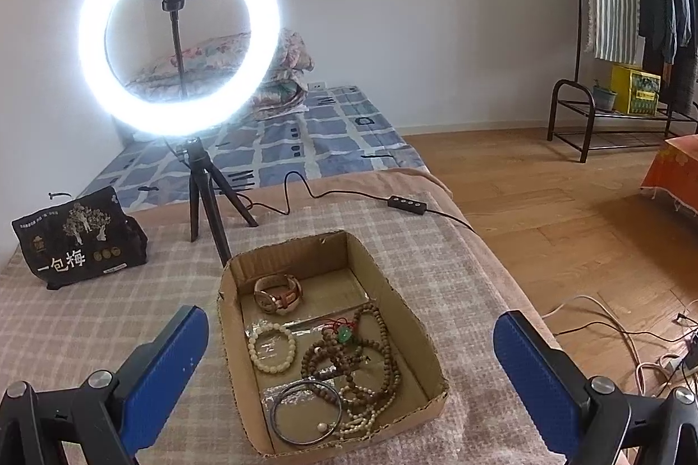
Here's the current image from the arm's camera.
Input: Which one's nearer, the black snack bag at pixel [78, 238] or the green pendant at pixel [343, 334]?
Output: That would be the green pendant.
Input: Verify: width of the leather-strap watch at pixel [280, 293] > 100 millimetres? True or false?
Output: False
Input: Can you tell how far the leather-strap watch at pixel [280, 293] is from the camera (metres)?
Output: Approximately 0.428 metres.
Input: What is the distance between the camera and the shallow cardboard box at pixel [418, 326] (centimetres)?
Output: 30.5 centimetres from the camera.
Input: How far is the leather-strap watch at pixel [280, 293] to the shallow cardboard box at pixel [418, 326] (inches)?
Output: About 7.7 inches, straight-line.
